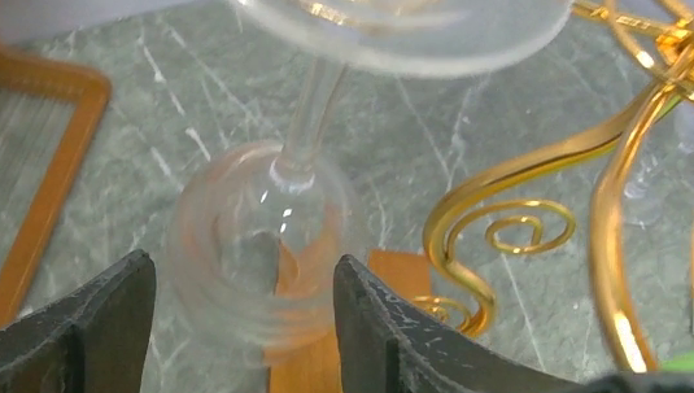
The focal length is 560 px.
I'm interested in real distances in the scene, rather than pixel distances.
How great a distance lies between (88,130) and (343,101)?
0.797 feet

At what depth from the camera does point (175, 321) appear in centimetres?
39.1

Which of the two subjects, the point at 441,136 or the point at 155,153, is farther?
the point at 441,136

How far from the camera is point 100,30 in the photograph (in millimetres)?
528

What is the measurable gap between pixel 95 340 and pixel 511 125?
557 millimetres

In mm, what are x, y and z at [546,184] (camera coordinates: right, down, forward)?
(187, -11, 563)

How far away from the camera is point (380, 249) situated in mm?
473

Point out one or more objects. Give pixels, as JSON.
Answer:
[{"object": "gold rack", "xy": [627, 143]}]

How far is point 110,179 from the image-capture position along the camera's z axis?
1.442 feet

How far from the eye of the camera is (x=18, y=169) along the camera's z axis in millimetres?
419

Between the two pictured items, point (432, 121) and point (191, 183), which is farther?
point (432, 121)

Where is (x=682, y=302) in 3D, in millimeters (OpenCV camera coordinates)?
(286, 92, 524)

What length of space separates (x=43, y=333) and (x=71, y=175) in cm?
36.7

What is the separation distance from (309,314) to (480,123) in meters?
0.29

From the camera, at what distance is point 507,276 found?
49.1cm

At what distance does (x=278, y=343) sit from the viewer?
385 mm

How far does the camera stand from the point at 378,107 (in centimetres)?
56.4

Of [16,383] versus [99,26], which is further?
[99,26]
